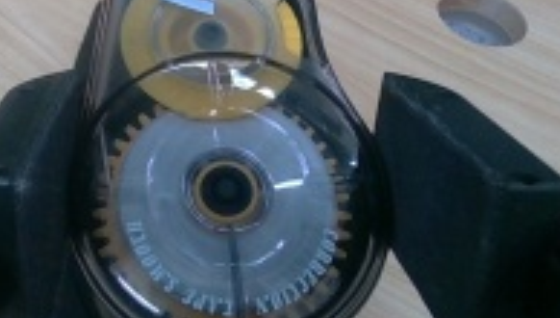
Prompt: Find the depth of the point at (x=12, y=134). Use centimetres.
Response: 7.4 cm

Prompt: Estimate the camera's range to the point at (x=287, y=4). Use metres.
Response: 0.098 m

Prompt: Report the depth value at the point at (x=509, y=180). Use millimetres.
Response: 75 mm

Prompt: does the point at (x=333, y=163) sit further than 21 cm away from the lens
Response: Nope

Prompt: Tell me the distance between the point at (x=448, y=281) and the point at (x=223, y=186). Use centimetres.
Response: 3.0 cm

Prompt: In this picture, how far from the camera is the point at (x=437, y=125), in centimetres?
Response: 8.6 cm

